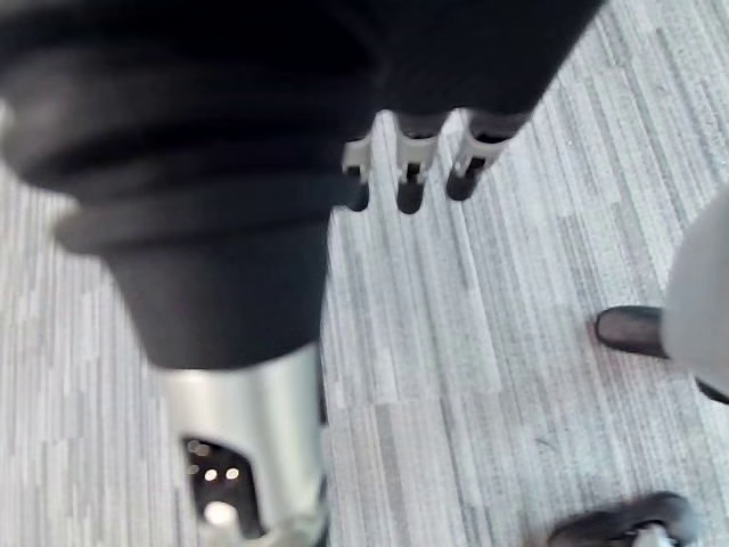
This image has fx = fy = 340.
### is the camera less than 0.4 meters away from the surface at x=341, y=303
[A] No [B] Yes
[A] No

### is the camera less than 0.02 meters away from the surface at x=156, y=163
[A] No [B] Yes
[A] No

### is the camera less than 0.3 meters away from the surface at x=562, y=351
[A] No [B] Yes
[A] No

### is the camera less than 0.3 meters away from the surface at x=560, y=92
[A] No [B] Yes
[A] No

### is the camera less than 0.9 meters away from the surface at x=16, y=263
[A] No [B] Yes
[A] No

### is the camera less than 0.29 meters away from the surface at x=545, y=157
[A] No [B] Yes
[A] No

